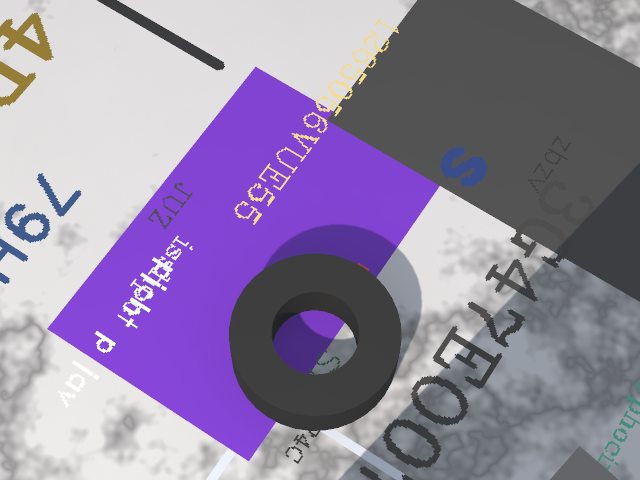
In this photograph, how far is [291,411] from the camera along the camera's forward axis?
1.517 ft

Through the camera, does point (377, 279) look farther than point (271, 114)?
No

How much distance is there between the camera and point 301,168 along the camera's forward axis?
1.719ft

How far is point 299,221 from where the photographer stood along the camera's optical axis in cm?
51.4

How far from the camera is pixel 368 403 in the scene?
471 mm

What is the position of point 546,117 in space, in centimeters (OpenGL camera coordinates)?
(9.3, 5.0, -53.6)

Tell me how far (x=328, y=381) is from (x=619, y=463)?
0.111 meters

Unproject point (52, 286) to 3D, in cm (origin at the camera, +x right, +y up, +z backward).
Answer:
(-10.3, -1.8, -50.1)

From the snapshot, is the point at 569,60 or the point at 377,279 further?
the point at 569,60

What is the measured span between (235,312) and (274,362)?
0.024 m

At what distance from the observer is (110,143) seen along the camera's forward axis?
0.527 m

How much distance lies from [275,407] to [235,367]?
2.2 cm

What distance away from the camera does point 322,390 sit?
0.466m

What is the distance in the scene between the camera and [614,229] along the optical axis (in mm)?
515

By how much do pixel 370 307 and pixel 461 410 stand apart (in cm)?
5.1

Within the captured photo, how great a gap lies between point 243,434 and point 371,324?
62 millimetres

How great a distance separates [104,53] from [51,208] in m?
0.074

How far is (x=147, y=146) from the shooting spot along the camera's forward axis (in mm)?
527

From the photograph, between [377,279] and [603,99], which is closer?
[377,279]

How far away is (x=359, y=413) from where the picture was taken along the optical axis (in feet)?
1.558

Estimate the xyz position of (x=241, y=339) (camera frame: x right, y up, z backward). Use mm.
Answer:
(-28, -36, -473)
